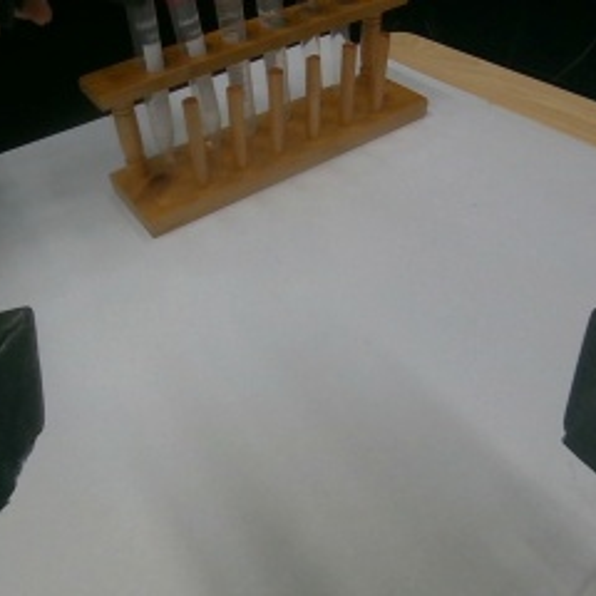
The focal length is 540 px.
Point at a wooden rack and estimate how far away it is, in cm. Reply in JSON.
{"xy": [177, 189], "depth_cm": 35.5}
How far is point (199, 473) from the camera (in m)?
0.233
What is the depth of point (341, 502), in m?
0.219
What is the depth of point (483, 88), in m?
0.485
